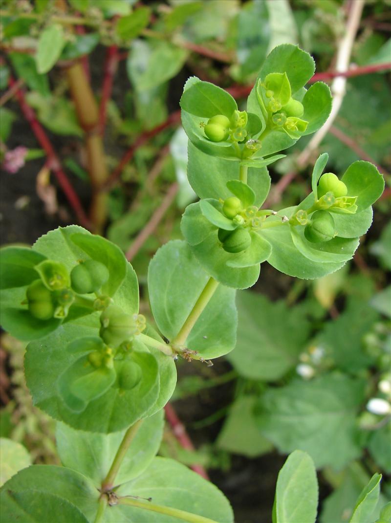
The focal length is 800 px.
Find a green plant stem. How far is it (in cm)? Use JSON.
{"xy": [195, 312], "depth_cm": 9.2}
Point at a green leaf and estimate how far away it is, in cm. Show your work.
Pixel: (184, 299)
Edge pixels: (157, 251), (225, 353)
Size in the image = sqrt((225 - 157)**2 + (353 - 251)**2) = 123 px
Physical size ~ 1.5 cm
Depth = focal length * physical size / size in the image = 800 * 1.5 / 123 = 9.8 cm
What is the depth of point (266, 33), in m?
0.154
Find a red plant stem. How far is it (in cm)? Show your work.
Pixel: (51, 156)
Edge pixels: (10, 76), (88, 226)
Size in the image = sqrt((88 - 10)**2 + (226 - 76)**2) = 169 px
Physical size ~ 3.5 cm
Depth = focal length * physical size / size in the image = 800 * 3.5 / 169 = 16.6 cm
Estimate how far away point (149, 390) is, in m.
0.082
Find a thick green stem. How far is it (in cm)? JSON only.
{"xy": [120, 456], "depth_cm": 9.7}
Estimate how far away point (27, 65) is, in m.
0.138
